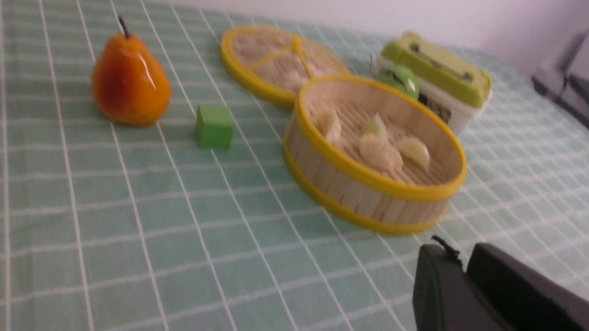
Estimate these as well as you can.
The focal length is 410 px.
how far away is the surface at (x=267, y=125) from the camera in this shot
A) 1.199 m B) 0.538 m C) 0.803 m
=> B)
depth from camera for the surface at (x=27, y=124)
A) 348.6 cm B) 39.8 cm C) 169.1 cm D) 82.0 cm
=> B)
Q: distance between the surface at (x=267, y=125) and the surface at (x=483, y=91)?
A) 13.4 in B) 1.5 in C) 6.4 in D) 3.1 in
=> A)
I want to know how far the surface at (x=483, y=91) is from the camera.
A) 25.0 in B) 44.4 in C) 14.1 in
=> A)
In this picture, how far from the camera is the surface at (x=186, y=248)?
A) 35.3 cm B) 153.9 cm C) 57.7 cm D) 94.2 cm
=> A)
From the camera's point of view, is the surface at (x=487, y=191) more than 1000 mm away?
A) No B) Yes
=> A)
